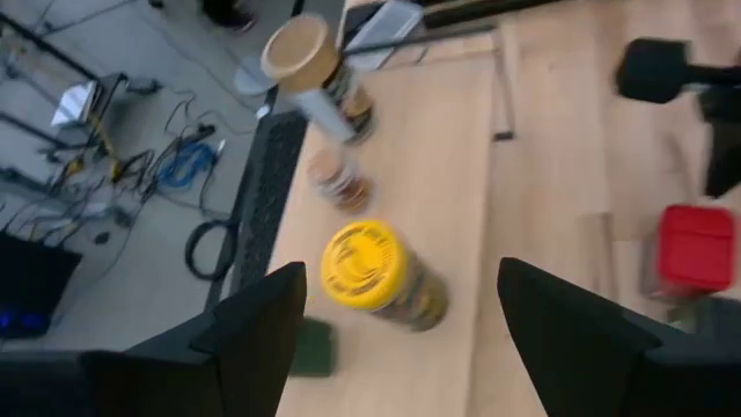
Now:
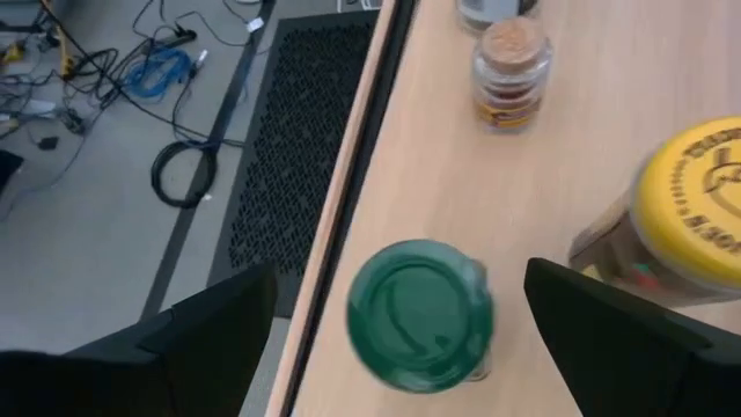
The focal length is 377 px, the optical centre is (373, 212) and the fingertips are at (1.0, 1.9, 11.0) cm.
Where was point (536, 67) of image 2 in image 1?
[341, 178]
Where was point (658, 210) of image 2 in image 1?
[321, 276]
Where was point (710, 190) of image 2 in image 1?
[337, 263]
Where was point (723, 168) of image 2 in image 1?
[343, 251]
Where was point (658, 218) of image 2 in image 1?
[322, 279]
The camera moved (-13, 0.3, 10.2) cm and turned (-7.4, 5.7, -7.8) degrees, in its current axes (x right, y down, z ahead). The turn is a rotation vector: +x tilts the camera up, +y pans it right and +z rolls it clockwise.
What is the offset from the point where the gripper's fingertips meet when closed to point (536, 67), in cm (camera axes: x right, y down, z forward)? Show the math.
Match in image 1: (341, 178)
Lens distortion: small
Corrected for the turn = (341, 178) rotated by (7.4, -5.7, 7.8) degrees = (310, 121)
Parallax in x = 310 - 536 = -226 px
Pixels from centre = 310 - 373 = -63 px
Depth = (focal length * move right - pixels from centre * move ahead) / parallax = (377 * (-13) - (-63) * 10.2) / (-226) = (-4901 - (-642.6)) / (-226) = -4258.4 / (-226) = 18.8 cm
Right of the camera = (x - centre x) * depth / focal length = (536 - 373) * 18.8 / 377 = 8.1 cm
Down from the camera = (y - centre y) * depth / focal length = (67 - 212) * 18.8 / 377 = -7.2 cm
Offset = (right, down, depth) - fingertips = (8.1, -7.2, 18.8) - (1.0, 1.9, 11.0) = (7.1, -9.1, 7.8) cm
Would closing now pinch that exact spot? no
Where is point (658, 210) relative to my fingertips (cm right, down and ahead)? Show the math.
Match in image 1: (321, 276)
Lens distortion: small
Corrected for the turn = (321, 276) rotated by (7.4, -5.7, 7.8) degrees = (278, 217)
Parallax in x = 278 - 658 = -380 px
Pixels from centre = 278 - 373 = -95 px
Depth = (focal length * move right - pixels from centre * move ahead) / parallax = (377 * (-13) - (-95) * 10.2) / (-380) = (-4901 - (-969)) / (-380) = -3932 / (-380) = 10.3 cm
Right of the camera = (x - centre x) * depth / focal length = (658 - 373) * 10.3 / 377 = 7.8 cm
Down from the camera = (y - centre y) * depth / focal length = (210 - 212) * 10.3 / 377 = -0.1 cm
Offset = (right, down, depth) - fingertips = (7.8, -0.1, 10.3) - (1.0, 1.9, 11.0) = (6.8, -2.0, -0.7) cm
Would closing now pinch that exact spot? no
